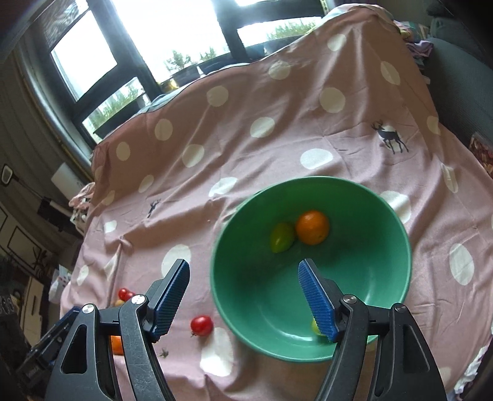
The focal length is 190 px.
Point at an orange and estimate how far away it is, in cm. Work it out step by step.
Position in the image: (312, 224)
Edges: (306, 211), (319, 243)
Size in pixels = sqrt((319 - 306)^2 + (243 - 211)^2) = 35 px
Actual size ≈ 4.5 cm
Depth = focal length * actual size / size in pixels = 190 * 4.5 / 35 = 24.4 cm
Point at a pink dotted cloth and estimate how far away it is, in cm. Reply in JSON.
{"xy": [298, 112], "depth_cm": 42.7}
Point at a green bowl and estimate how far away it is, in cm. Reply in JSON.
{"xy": [365, 252], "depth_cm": 20.0}
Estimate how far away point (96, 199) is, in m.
0.583
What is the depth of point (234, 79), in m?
0.469
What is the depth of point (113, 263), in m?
0.331
